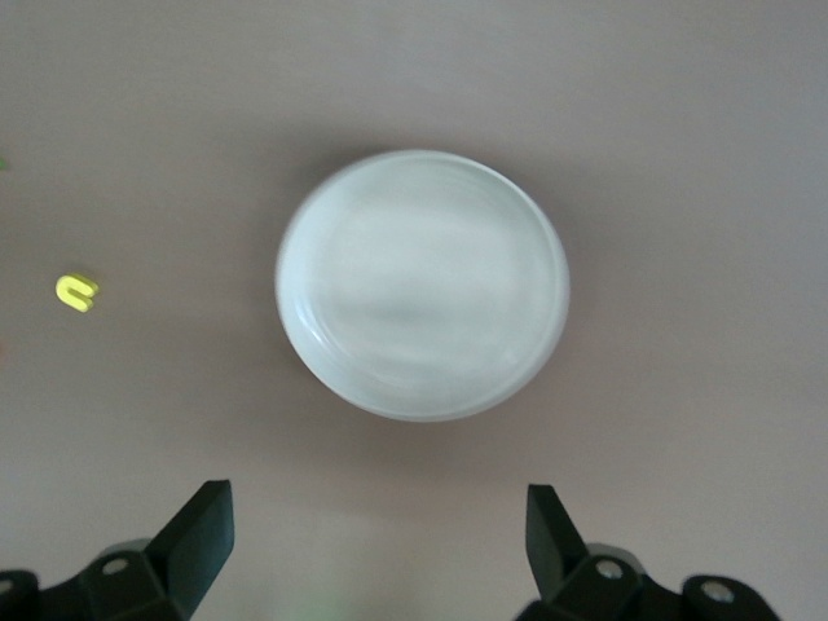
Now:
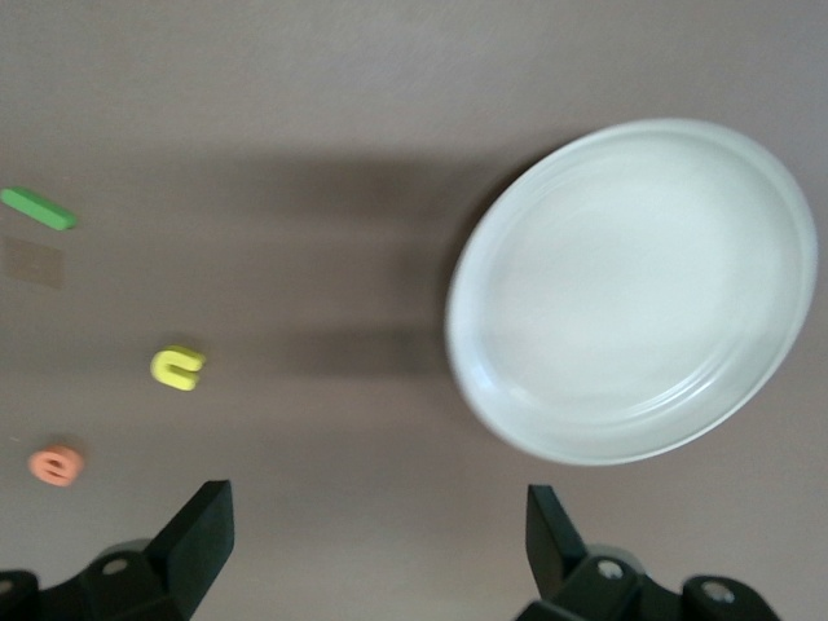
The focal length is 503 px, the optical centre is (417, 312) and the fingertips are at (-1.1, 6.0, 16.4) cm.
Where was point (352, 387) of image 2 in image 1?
[214, 327]
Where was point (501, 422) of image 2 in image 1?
[324, 372]
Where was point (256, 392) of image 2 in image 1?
[138, 320]
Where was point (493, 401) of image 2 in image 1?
[317, 353]
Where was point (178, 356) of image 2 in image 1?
[77, 282]
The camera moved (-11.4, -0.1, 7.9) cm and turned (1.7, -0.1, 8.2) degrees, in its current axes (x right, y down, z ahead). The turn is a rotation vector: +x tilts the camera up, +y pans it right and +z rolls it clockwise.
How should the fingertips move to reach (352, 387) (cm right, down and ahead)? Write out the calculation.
Same point in image 1: (214, 327)
Lens distortion: small
With the camera's turn undone = (214, 327) rotated by (-1.7, 0.1, -8.2) degrees = (220, 371)
Shift in x = 220 − 352 = -132 px
Pixels from centre = 220 − 417 = -197 px
Depth = (focal length × move right − pixels from centre × move ahead) / shift = (503 × (-11.4) − (-197) × 7.9) / (-132) = (-5734.2 − (-1556.3)) / (-132) = -4177.9 / (-132) = 31.7 cm
Right of the camera = (x − centre x) × depth / focal length = (352 − 417) × 31.7 / 503 = -4.1 cm
Down from the camera = (y − centre y) × depth / focal length = (387 − 312) × 31.7 / 503 = 4.7 cm
From the fingertips = (right, down, depth) − fingertips = (-4.1, 4.7, 31.7) − (-1.1, 6.0, 16.4) = (-3.0, -1.3, 15.3) cm
If I closed now, would that point be between the fingertips? no
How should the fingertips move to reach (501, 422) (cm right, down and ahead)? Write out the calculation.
Same point in image 1: (324, 372)
Lens distortion: small
With the camera's turn undone = (324, 372) rotated by (-1.7, 0.1, -8.2) degrees = (335, 400)
Shift in x = 335 − 501 = -166 px
Pixels from centre = 335 − 417 = -82 px
Depth = (focal length × move right − pixels from centre × move ahead) / shift = (503 × (-11.4) − (-82) × 7.9) / (-166) = (-5734.2 − (-647.8)) / (-166) = -5086.4 / (-166) = 30.6 cm
Right of the camera = (x − centre x) × depth / focal length = (501 − 417) × 30.6 / 503 = 5.1 cm
Down from the camera = (y − centre y) × depth / focal length = (422 − 312) × 30.6 / 503 = 6.7 cm
From the fingertips = (right, down, depth) − fingertips = (5.1, 6.7, 30.6) − (-1.1, 6.0, 16.4) = (6.2, 0.7, 14.2) cm
If I closed now, would that point be between the fingertips? no
